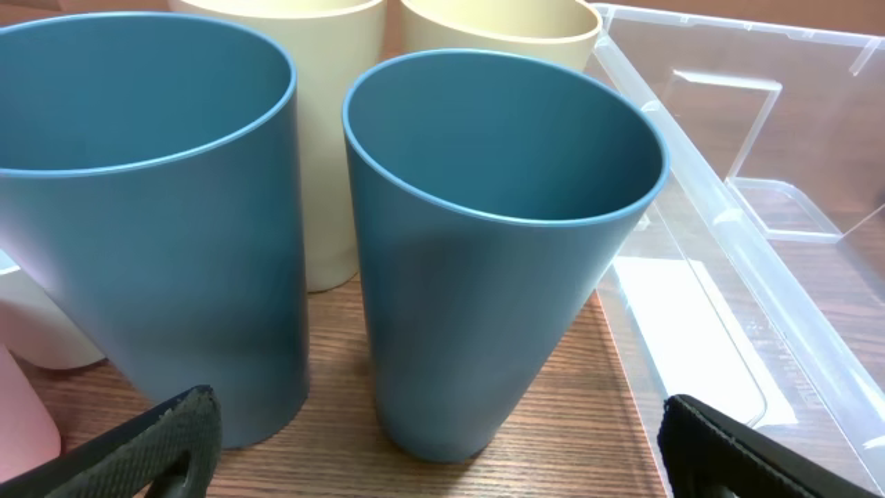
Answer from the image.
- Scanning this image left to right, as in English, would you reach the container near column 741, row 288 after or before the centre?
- After
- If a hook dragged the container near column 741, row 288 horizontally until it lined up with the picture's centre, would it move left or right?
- Left
